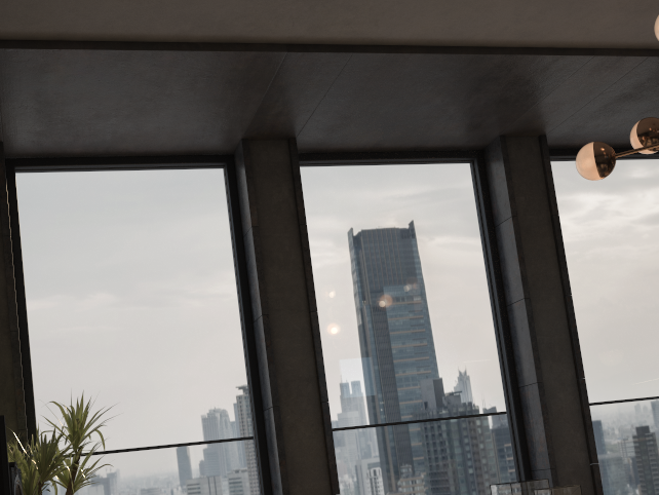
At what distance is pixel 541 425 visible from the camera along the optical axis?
6296 mm

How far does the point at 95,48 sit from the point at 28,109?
782 mm

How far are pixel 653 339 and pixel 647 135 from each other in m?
2.55

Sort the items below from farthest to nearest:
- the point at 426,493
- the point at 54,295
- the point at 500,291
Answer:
the point at 500,291, the point at 426,493, the point at 54,295

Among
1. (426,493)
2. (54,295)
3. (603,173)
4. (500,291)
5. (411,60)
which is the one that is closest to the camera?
(603,173)

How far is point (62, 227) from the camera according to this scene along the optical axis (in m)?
5.93

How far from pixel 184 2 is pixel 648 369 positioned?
4482 millimetres

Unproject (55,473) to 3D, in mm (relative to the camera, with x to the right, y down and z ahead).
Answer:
(-1438, 1180, 4582)

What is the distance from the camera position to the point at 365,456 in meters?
6.12

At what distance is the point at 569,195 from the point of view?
722 cm

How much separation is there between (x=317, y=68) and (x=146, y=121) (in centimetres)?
114

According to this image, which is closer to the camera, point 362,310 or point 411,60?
point 411,60

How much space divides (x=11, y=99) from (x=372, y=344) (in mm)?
2848

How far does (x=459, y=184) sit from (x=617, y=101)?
3.91 feet

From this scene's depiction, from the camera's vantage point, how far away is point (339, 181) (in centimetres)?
665

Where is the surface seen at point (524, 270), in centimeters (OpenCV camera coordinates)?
(137, 17, 656)

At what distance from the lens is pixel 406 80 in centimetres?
569

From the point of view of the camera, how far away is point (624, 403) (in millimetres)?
6861

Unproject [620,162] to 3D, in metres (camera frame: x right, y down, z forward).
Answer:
(2.27, -0.64, 7.45)

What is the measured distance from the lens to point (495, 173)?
6868 mm

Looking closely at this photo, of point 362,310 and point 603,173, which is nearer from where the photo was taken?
point 603,173

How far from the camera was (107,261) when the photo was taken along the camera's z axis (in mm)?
5958

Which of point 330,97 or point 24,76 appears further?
point 330,97
